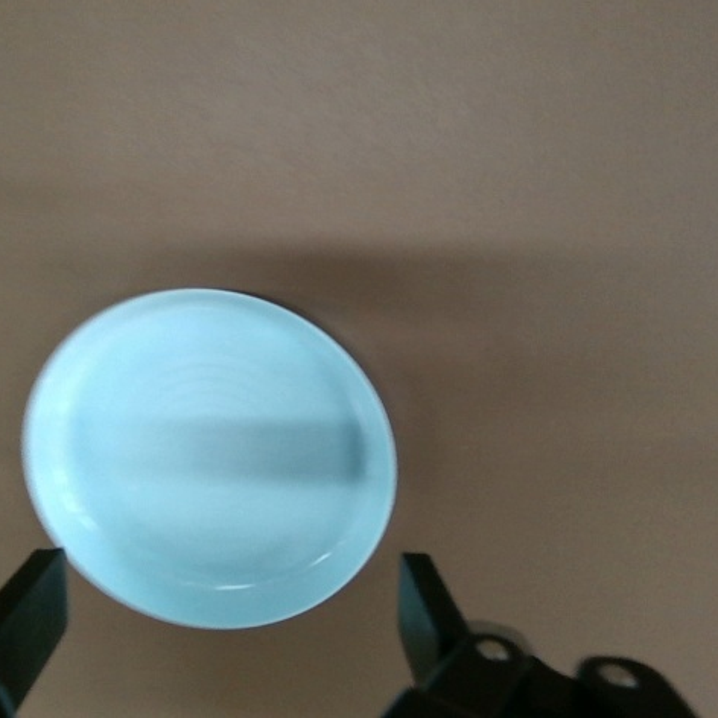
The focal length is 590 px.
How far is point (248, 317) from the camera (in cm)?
27.7
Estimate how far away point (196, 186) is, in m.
0.27
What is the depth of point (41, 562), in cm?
13.9
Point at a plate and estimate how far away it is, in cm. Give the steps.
Pixel: (210, 447)
Edge pixels: (23, 458), (394, 458)
Size in the image = 394 - 23 = 371 px
True size ~ 19.0 cm
Distance = focal length * true size / size in the image = 590 * 19.0 / 371 = 30.2 cm
